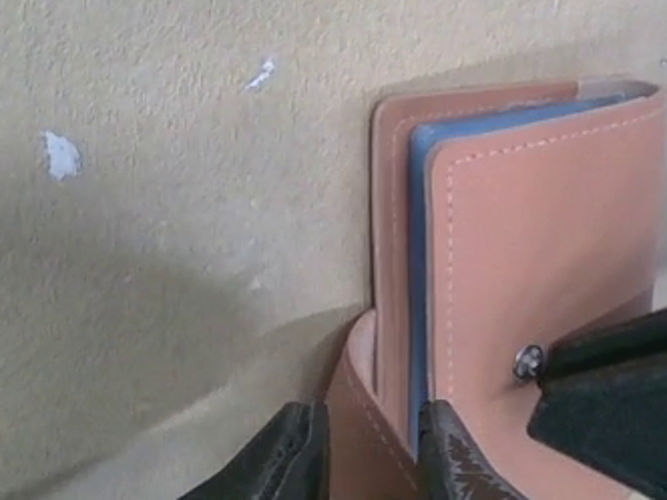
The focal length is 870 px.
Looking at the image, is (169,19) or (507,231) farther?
(507,231)

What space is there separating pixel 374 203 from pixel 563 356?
5.3 cm

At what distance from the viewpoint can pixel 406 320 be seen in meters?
0.17

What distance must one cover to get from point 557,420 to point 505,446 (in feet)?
0.07

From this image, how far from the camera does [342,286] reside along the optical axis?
17.3 cm

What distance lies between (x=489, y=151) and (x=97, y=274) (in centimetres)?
7.7

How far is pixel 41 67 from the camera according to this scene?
13.1cm

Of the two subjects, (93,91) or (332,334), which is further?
(332,334)

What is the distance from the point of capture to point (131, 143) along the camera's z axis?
0.465 feet

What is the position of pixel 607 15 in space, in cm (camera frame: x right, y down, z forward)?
(6.5, -5.5, 19.9)

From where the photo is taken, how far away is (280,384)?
0.557ft

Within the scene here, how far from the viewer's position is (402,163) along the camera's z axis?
16.9 centimetres

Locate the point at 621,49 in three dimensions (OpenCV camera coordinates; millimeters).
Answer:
(70, -49, 205)

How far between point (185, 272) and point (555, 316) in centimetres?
8.4

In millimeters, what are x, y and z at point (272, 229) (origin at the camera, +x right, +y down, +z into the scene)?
(-11, -4, 160)

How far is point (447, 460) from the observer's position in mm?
109

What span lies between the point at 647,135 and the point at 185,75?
0.11 meters

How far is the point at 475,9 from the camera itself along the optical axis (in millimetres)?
175

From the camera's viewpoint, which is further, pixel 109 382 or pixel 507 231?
pixel 507 231

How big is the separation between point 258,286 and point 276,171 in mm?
21

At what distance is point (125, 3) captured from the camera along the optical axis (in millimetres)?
136
